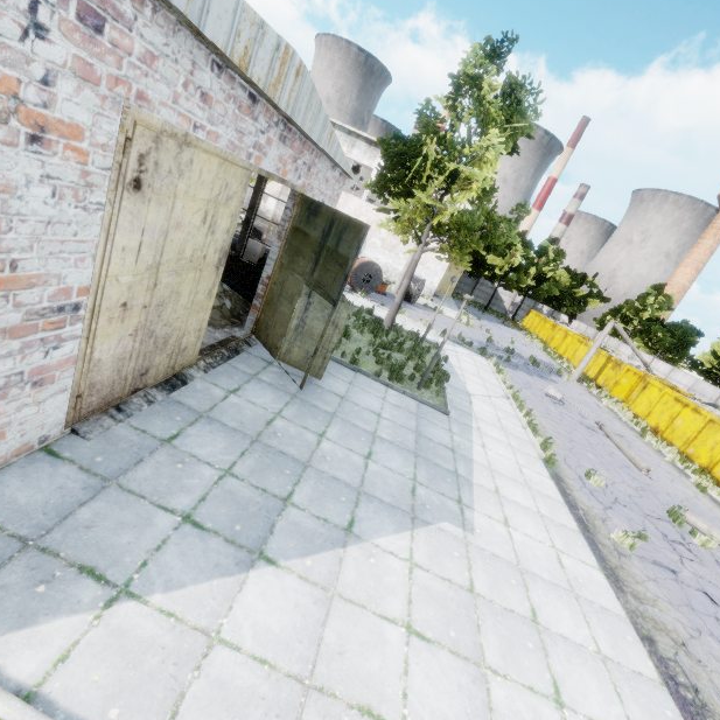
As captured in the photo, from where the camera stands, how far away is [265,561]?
14.8ft

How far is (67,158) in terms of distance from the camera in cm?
333

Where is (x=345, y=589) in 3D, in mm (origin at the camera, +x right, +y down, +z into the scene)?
(-172, 2830, 4636)

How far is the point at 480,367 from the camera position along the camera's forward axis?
61.0 feet

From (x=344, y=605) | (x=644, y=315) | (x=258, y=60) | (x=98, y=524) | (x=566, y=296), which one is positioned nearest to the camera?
(x=98, y=524)

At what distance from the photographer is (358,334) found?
14.9 meters

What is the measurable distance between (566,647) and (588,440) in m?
11.5

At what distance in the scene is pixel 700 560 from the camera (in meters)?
9.33

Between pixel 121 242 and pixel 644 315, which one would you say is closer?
pixel 121 242

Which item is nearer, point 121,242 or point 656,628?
point 121,242

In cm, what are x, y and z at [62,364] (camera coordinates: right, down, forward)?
(-347, 5, 437)

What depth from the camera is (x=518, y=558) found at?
6.55 m

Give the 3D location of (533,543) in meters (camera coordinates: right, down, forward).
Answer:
(3.31, 3.48, 7.13)

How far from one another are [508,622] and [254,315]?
8.42 meters

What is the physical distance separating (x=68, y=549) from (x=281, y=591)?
2221 millimetres

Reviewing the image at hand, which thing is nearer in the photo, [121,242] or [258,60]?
[121,242]

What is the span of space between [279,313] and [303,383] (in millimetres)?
2049

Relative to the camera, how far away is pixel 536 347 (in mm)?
36249

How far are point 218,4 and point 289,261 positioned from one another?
547 cm

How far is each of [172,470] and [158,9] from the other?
5.15 meters

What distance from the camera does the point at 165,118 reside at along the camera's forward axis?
4.14m

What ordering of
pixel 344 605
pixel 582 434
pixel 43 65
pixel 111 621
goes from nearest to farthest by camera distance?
pixel 43 65 < pixel 111 621 < pixel 344 605 < pixel 582 434

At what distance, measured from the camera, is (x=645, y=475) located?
13835mm
